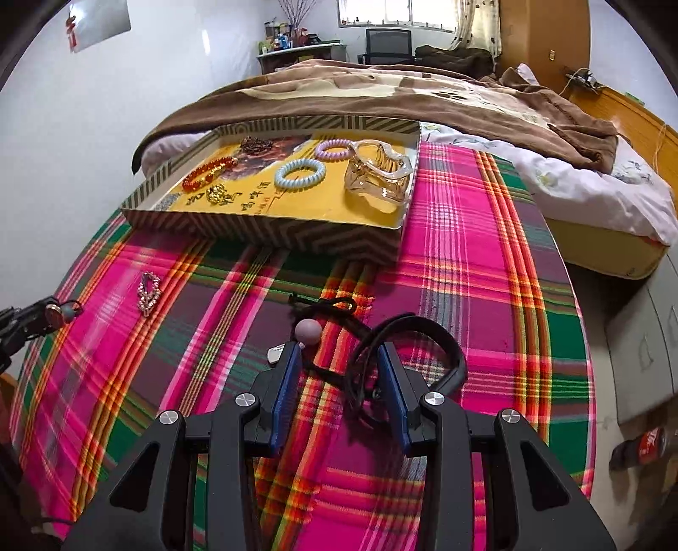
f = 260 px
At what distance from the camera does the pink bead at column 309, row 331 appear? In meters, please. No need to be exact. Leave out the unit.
0.14

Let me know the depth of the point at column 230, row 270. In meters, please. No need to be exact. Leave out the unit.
0.19

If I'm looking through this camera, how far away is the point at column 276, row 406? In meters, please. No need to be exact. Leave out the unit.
0.08

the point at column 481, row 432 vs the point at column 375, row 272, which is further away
point at column 375, row 272

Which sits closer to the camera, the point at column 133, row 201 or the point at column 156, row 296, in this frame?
point at column 156, row 296

